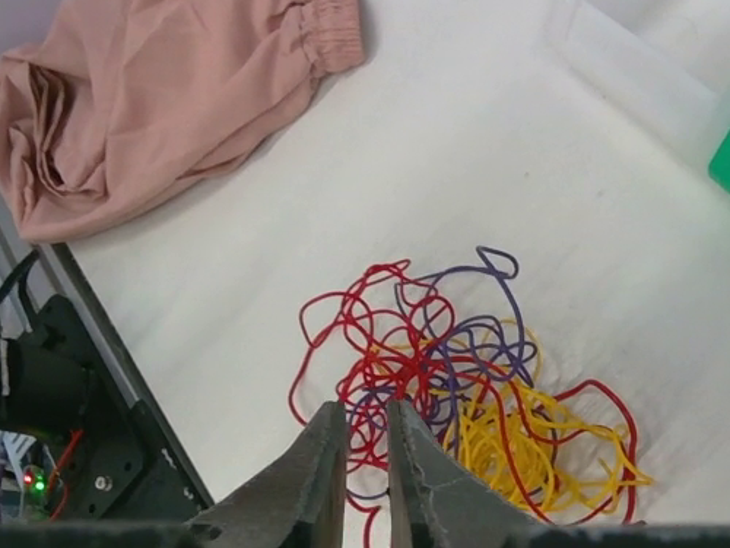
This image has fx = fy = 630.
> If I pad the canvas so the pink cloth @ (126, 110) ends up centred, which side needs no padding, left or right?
right
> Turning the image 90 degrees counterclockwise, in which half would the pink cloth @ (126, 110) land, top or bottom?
bottom
